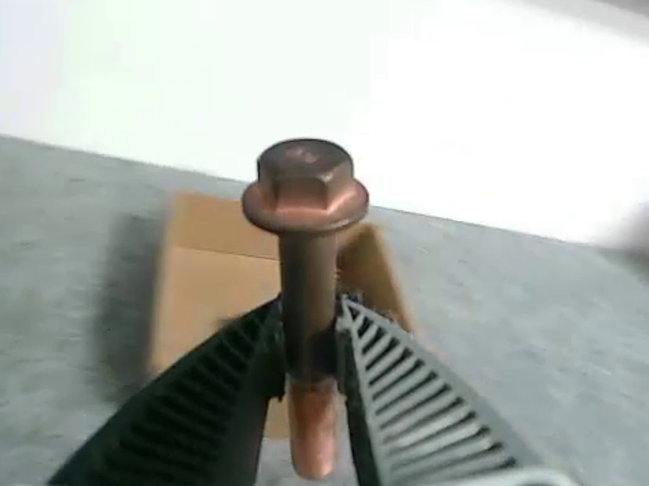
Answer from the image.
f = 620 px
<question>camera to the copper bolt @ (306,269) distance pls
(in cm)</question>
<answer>11.0cm</answer>
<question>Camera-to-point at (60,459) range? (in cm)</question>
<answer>30.0cm</answer>
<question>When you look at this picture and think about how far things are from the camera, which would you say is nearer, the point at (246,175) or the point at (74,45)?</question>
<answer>the point at (74,45)</answer>
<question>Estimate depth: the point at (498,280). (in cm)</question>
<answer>54.6cm</answer>
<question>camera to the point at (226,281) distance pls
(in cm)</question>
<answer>43.2cm</answer>
